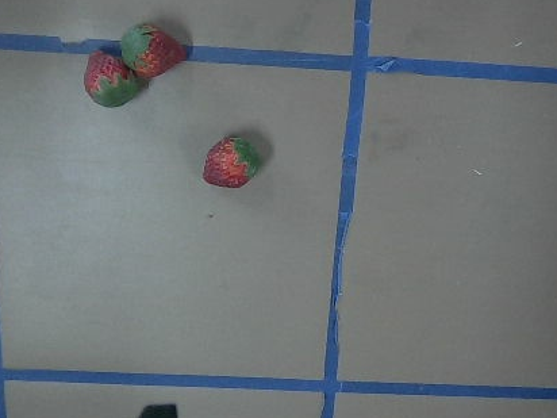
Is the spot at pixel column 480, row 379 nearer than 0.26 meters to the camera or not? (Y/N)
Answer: N.
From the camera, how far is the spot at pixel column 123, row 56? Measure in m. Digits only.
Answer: 0.378
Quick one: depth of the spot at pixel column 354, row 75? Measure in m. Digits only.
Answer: 0.400
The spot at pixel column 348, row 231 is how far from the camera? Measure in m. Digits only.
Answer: 0.433
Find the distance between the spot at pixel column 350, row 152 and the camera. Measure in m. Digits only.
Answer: 0.416
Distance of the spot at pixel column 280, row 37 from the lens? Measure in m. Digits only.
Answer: 0.395
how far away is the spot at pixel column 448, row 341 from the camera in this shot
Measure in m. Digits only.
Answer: 0.457
